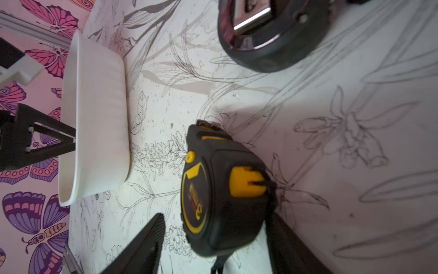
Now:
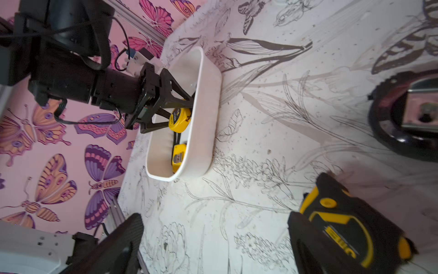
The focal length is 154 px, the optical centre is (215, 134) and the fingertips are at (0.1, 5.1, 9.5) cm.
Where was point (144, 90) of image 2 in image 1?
out of view
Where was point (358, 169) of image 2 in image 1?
[240, 108]
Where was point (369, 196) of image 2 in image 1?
[253, 133]
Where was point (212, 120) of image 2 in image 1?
[118, 114]
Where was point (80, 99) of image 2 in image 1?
out of view
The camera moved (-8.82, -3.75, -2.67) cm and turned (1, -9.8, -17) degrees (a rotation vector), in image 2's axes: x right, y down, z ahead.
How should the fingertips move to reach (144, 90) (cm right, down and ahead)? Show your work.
In image 1: out of view, so can't triangulate
Depth: about 21.6 cm
Right of the camera: about -9.9 cm
Down from the camera: about -5.7 cm
Offset = (right, down, depth) - fingertips = (-9.9, -5.7, 21.6) - (0.1, 5.1, 9.5) = (-10.0, -10.8, 12.1) cm
Between the fingers? no
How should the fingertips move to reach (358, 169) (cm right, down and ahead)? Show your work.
In image 1: (240, 108)
Lens distortion: small
Corrected for the turn = (240, 108) rotated by (-1, 9.8, 17) degrees = (274, 122)
Disparity in x = 274 - 358 = -84 px
Pixels from centre = 274 - 215 = 59 px
Depth = (focal length * move right - pixels from centre * move ahead) / disparity = (154 * (-8.82) - 59 * (-2.67)) / (-84) = (-1358.28 - (-157.53)) / (-84) = -1200.75 / (-84) = 14.3 cm
Right of the camera: about 13.4 cm
Down from the camera: about 3.1 cm
Offset = (right, down, depth) - fingertips = (13.4, 3.1, 14.3) - (0.1, 5.1, 9.5) = (13.3, -2.0, 4.8) cm
Between the fingers? no
